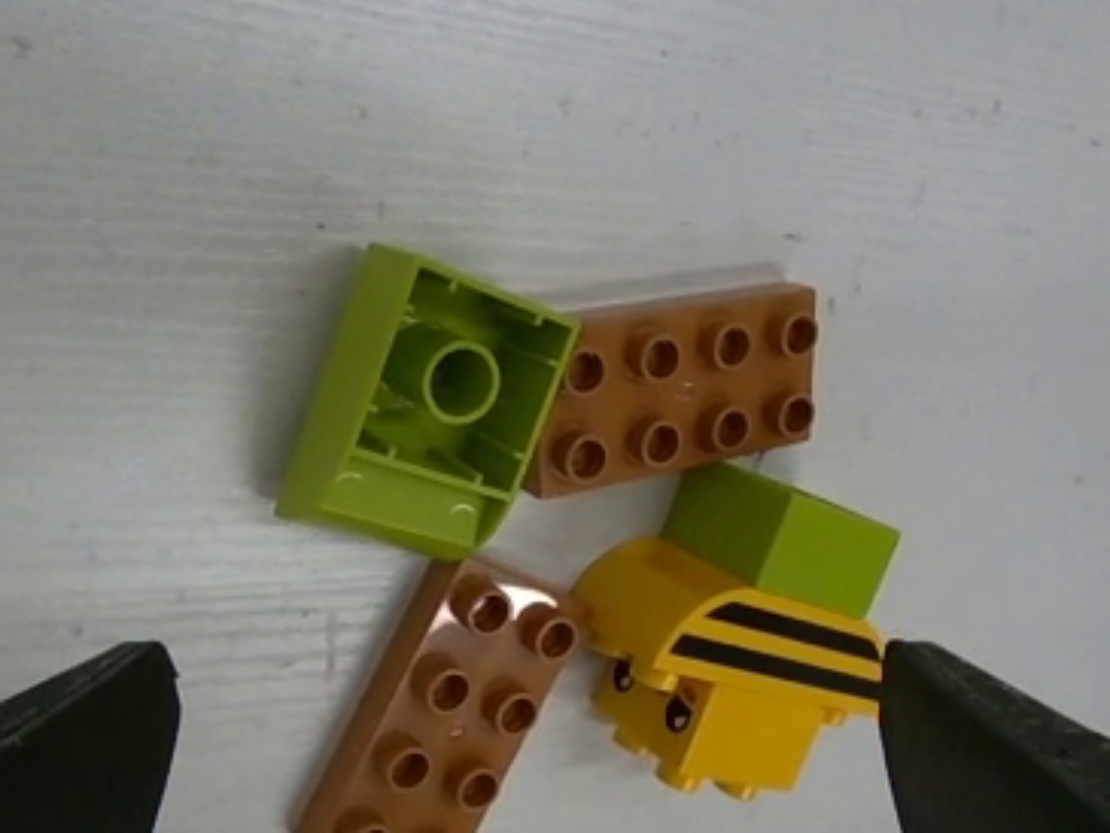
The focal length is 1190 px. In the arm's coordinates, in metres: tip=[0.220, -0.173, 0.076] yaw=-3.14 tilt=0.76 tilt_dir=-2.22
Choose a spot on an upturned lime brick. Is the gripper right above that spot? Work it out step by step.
Upturned lime brick: pixel (430, 396)
Spot straight below the gripper: (357, 547)
Error right in the picture ≈ 0.009 m
Error up in the picture ≈ 0.026 m
Picture right, in the arm's axes = (cos(yaw), sin(yaw)) = (cos(-3.14), sin(-3.14)) = (-1.000, -0.002)
Picture up, in the arm's axes = (-sin(yaw), cos(yaw)) = (0.002, -1.000)
Move = error right × picture right + error up × picture up = 0.009 × (-1.000, -0.002) + 0.026 × (0.002, -1.000) = (-0.009, -0.026) m
New position = tip + move = (0.220, -0.173) + (-0.009, -0.026) = (0.211, -0.199) m
Length of the move = √((-0.009)² + (-0.026)²) = 0.028 m
Lined up (within 0.02 m)? 0.028 ≥ 0.02, so no
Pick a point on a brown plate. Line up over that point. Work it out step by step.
Brown plate: pixel (445, 722)
Spot straight below the gripper: (357, 547)
Error right in the picture ≈ 0.016 m
Error up in the picture ≈ -0.038 m
Picture right, in the arm's axes = (cos(yaw), sin(yaw)) = (cos(-3.14), sin(-3.14)) = (-1.000, -0.002)
Picture up, in the arm's axes = (-sin(yaw), cos(yaw)) = (0.002, -1.000)
Move = error right × picture right + error up × picture up = 0.016 × (-1.000, -0.002) + (-0.038) × (0.002, -1.000) = (-0.016, 0.038) m
New position = tip + move = (0.220, -0.173) + (-0.016, 0.038) = (0.204, -0.135) m
Length of the move = √((-0.016)² + 0.038²) = 0.041 m
Lined up to begin with (within 0.02 m)? 0.041 ≥ 0.02, so no
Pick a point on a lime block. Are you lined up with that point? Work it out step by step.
Lime block: pixel (786, 533)
Spot straight below the gripper: (357, 547)
Error right in the picture ≈ 0.076 m
Error up in the picture ≈ -0.005 m
Picture right, in the arm's axes = (cos(yaw), sin(yaw)) = (cos(-3.14), sin(-3.14)) = (-1.000, -0.002)
Picture up, in the arm's axes = (-sin(yaw), cos(yaw)) = (0.002, -1.000)
Move = error right × picture right + error up × picture up = 0.076 × (-1.000, -0.002) + (-0.005) × (0.002, -1.000) = (-0.076, 0.005) m
New position = tip + move = (0.220, -0.173) + (-0.076, 0.005) = (0.144, -0.168) m
Length of the move = √((-0.076)² + 0.005²) = 0.076 m
Lined up (within 0.02 m)? 0.076 ≥ 0.02, so no
